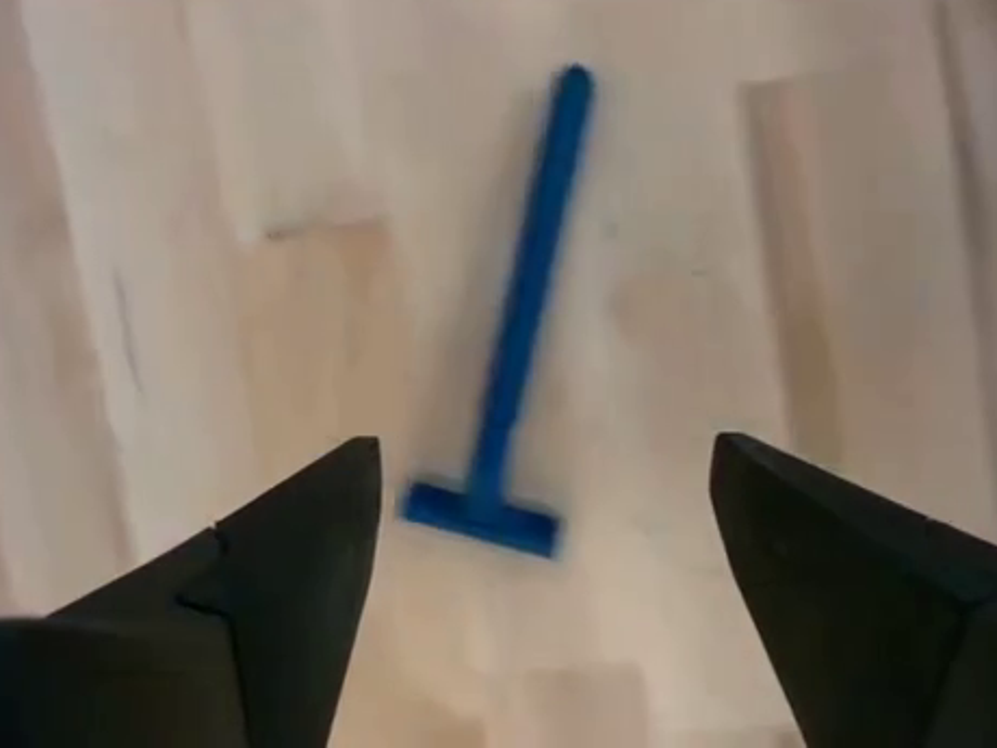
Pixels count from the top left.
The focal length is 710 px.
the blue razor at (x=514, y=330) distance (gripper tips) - 70 millimetres
